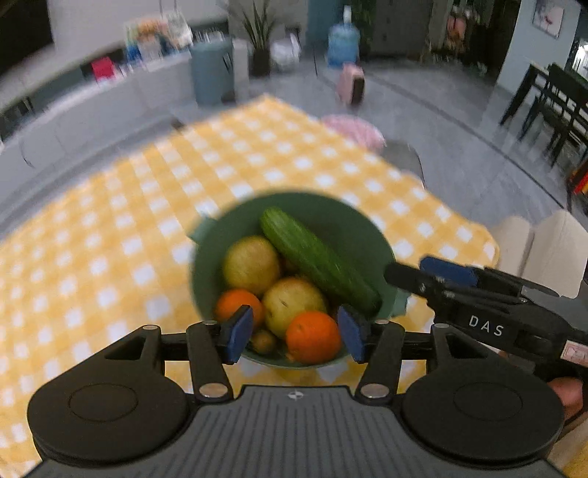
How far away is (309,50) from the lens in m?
2.06

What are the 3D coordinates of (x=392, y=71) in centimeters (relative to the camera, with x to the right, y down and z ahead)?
(94.4, -169.8, 214.4)

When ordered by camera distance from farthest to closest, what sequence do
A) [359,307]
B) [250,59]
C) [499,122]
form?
[499,122]
[250,59]
[359,307]

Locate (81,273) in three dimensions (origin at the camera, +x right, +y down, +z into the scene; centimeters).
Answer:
(-31.3, 4.0, 30.9)

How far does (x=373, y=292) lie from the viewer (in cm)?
25.3

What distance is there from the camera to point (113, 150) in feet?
3.88

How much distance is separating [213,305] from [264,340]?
2.42 inches

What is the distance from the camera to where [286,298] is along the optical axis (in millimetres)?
251

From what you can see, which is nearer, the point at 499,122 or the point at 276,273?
the point at 276,273

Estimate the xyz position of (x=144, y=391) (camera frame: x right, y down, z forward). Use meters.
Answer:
(-0.037, 0.036, 0.053)

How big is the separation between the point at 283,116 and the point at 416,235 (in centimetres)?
39.3

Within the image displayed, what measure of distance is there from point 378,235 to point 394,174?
0.24 m

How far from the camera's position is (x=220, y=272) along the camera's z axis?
0.29 metres

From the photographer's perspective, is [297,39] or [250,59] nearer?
[250,59]

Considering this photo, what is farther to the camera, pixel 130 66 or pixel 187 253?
pixel 130 66

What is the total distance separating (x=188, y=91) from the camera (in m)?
1.44

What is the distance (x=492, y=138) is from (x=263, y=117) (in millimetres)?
1903

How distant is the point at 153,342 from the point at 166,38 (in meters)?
1.92

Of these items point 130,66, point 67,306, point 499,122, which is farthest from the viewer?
point 499,122

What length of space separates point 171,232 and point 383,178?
35.9 cm

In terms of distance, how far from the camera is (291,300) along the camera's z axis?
0.820ft

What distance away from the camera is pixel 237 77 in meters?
1.59

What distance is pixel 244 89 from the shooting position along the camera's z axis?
5.270ft
